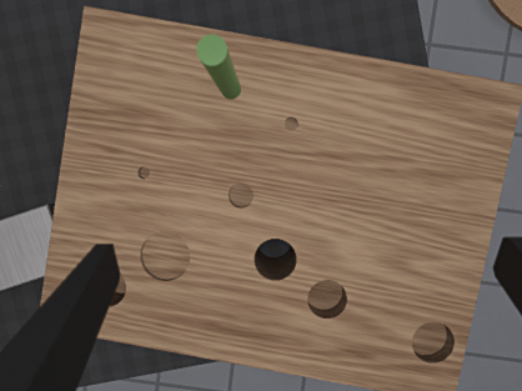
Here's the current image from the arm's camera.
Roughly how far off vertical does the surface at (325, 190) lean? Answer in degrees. About 90°.
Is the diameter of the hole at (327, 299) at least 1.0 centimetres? Yes.
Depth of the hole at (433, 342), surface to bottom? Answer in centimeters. About 0.9 centimetres.
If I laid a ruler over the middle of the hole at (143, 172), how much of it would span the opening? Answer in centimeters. About 0.6 centimetres.
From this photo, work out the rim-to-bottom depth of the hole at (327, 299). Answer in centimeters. About 1.3 centimetres.
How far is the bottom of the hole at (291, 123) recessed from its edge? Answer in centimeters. About 0.5 centimetres.
